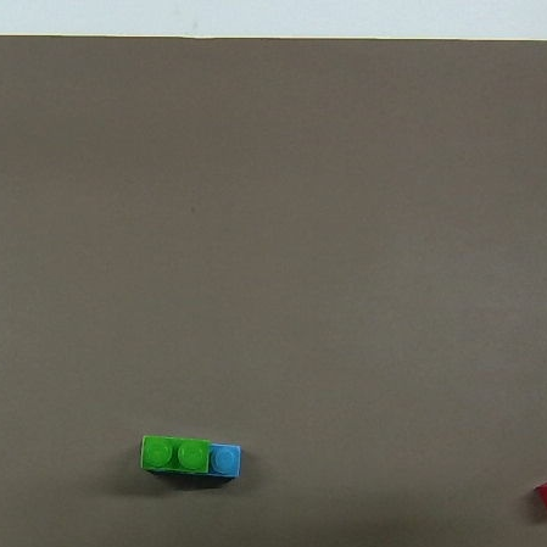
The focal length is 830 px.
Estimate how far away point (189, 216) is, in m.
0.881
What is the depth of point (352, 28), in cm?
90.5
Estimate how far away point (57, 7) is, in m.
0.906
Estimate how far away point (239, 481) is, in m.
0.845
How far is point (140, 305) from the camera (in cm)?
87.2
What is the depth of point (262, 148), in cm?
88.8
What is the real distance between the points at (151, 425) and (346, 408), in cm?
20.0
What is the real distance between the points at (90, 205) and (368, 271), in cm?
30.1
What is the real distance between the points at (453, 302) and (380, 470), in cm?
19.2
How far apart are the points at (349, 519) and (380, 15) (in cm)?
54.5
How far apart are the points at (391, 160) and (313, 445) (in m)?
0.315
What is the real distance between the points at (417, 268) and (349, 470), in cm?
22.5
